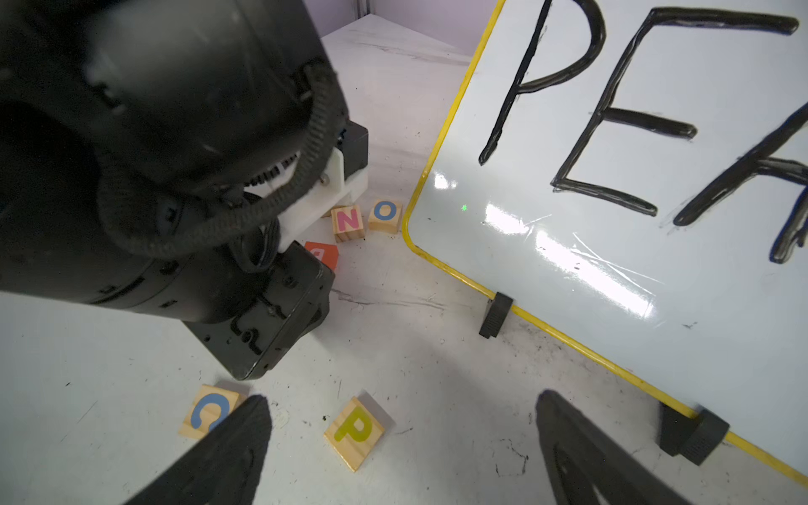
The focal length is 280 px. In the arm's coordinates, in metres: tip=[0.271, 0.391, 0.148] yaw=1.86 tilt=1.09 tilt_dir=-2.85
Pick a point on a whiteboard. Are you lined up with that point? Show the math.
Whiteboard: at (669, 281)
Where the gripper would land if it went straight down: (400, 439)
Gap right in the image ≈ 0.179 m
Gap up in the image ≈ 0.081 m
Image right, in the arm's axes = (cos(yaw), sin(yaw)) = (cos(1.86), sin(1.86)) = (-0.285, 0.958)
Image up, in the arm's axes = (-sin(yaw), cos(yaw)) = (-0.958, -0.285)
Move = gap right * image right + gap up * image up = 0.179 * (-0.285, 0.958) + 0.081 * (-0.958, -0.285) = (-0.129, 0.148) m
Goal = tip + move = (0.271, 0.391) + (-0.129, 0.148) = (0.142, 0.539) m
Distance to move = sqrt((-0.129)^2 + 0.148^2) = 0.196 m
Lined up (within 0.02 m)? 0.196 >= 0.02, so no
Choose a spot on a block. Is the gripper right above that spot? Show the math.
Block: at (354, 432)
Where the gripper would land if it went straight down: (400, 439)
Gap right in the image ≈ -0.030 m
Gap up in the image ≈ 0.003 m
Image right, in the arm's axes = (cos(yaw), sin(yaw)) = (cos(1.86), sin(1.86)) = (-0.285, 0.958)
Image up, in the arm's axes = (-sin(yaw), cos(yaw)) = (-0.958, -0.285)
Move = gap right * image right + gap up * image up = -0.030 * (-0.285, 0.958) + 0.003 * (-0.958, -0.285) = (0.006, -0.030) m
Goal = tip + move = (0.271, 0.391) + (0.006, -0.030) = (0.277, 0.361) m
Distance to move = sqrt(0.006^2 + (-0.030)^2) = 0.031 m
Lined up (within 0.02 m)? 0.031 >= 0.02, so no
